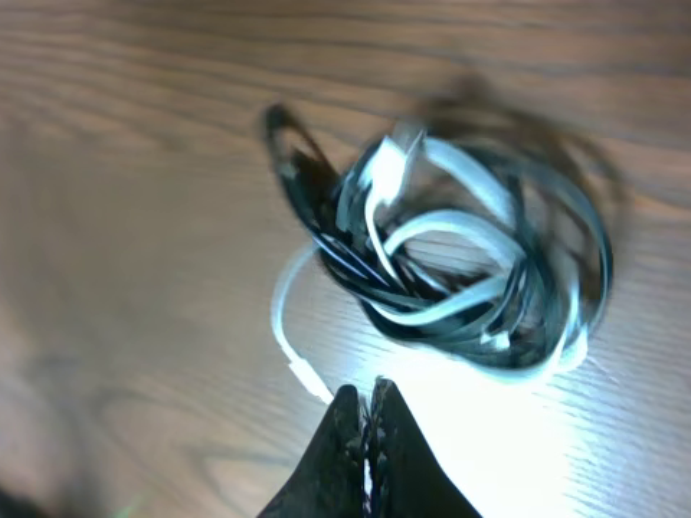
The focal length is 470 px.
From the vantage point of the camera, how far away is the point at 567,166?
0.616 ft

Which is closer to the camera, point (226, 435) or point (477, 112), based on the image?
point (477, 112)

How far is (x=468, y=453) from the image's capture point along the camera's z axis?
0.237 meters

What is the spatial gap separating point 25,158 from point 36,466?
30.5 cm

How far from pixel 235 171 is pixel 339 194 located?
0.230 ft

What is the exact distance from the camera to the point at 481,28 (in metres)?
0.192

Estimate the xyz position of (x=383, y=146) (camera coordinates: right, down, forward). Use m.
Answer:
(0.018, -0.053, 0.218)

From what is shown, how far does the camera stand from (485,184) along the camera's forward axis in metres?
0.201

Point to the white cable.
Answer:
(452, 226)

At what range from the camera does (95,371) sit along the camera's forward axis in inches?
14.81

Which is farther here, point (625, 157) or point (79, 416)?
point (79, 416)

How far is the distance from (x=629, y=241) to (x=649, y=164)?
0.099 feet

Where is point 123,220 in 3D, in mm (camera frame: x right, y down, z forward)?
(-152, -26, 321)

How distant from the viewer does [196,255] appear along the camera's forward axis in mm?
296

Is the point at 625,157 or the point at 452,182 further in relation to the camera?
the point at 452,182

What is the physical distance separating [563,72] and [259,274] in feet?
0.607

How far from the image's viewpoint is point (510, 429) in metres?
0.224

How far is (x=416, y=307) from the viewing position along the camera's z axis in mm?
224
